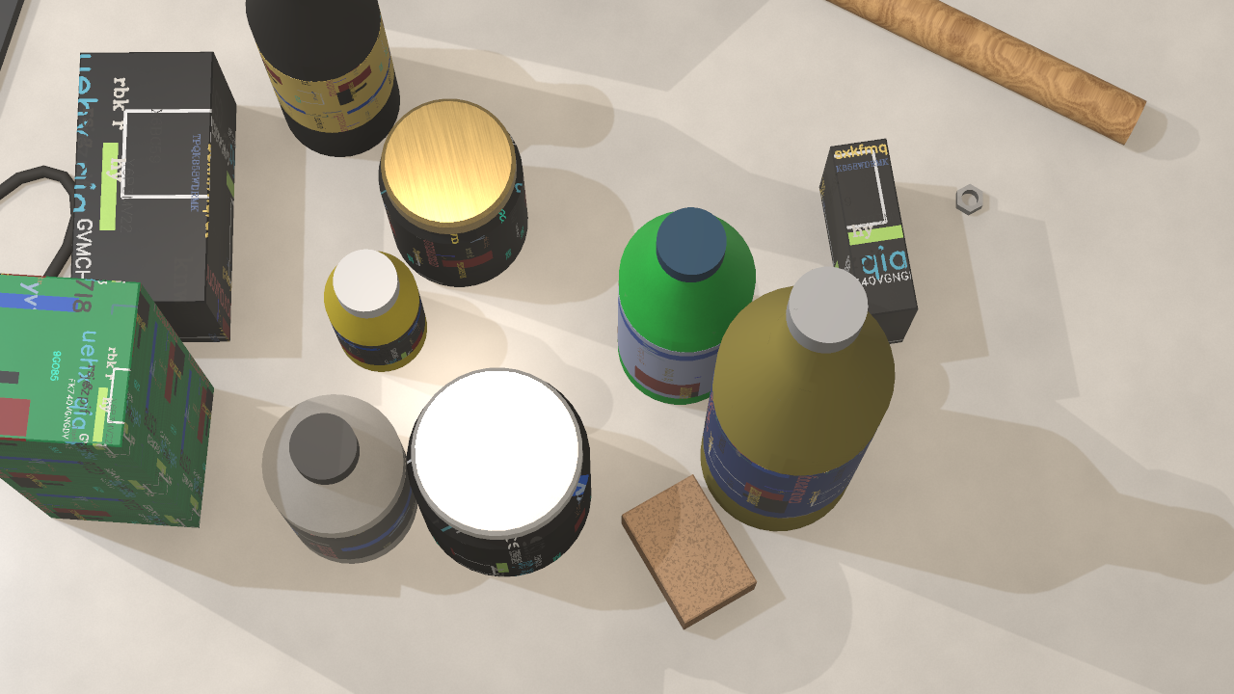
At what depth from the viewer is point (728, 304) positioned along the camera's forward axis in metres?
1.122

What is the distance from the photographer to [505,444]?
114.2 cm

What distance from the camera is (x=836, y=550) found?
124.5cm

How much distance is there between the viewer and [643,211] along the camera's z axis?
1.285 m

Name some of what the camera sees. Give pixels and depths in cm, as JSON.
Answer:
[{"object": "box", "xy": [870, 231], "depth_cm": 121.1}, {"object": "bottle", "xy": [376, 310], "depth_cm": 117.8}]

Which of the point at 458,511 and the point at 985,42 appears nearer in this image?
the point at 458,511

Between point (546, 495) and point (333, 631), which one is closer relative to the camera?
point (546, 495)

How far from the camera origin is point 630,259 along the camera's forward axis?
44.56 inches

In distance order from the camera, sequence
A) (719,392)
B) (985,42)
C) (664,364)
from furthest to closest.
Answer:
1. (985,42)
2. (664,364)
3. (719,392)

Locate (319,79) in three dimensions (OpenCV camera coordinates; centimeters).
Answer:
(-13.8, -12.4, 117.6)

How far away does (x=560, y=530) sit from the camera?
1.168 meters

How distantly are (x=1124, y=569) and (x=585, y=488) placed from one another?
27.9 cm

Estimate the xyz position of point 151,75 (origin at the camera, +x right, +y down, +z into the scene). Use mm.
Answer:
(-223, -130, 1217)

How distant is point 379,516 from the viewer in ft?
3.794

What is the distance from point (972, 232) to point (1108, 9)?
14.1 centimetres

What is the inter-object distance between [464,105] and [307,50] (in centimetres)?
8.1

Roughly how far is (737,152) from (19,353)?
0.403m

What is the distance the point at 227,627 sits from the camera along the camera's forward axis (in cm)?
123.5
